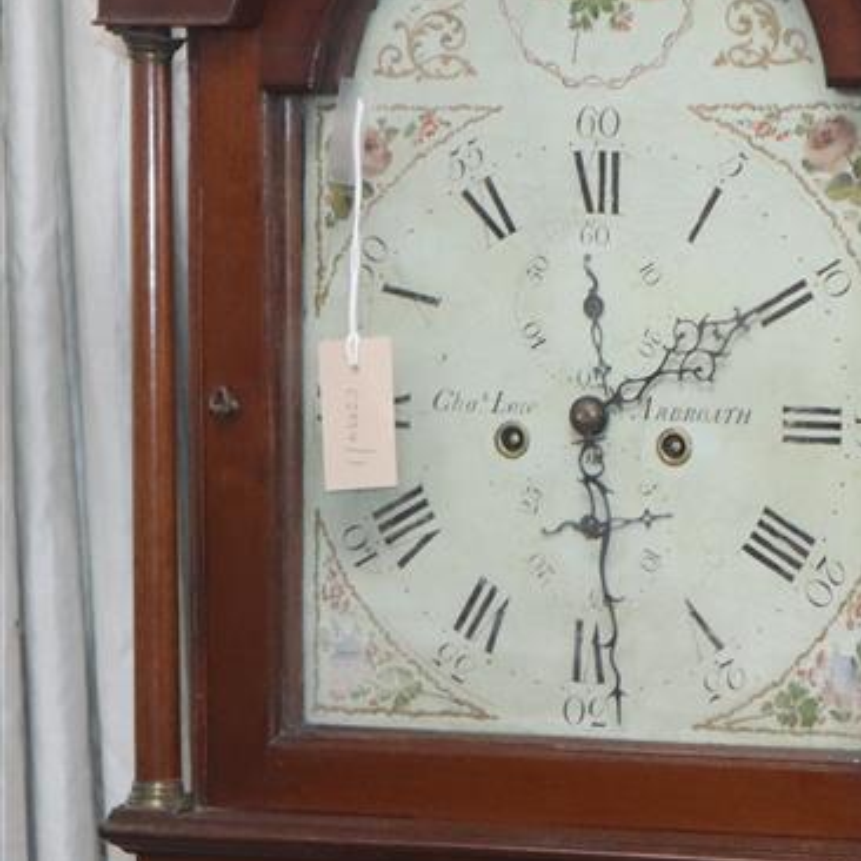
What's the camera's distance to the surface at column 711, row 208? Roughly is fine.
around 2.0 m
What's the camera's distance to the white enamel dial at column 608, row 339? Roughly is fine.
around 2.0 m
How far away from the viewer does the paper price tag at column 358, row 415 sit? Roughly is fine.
around 2.0 m
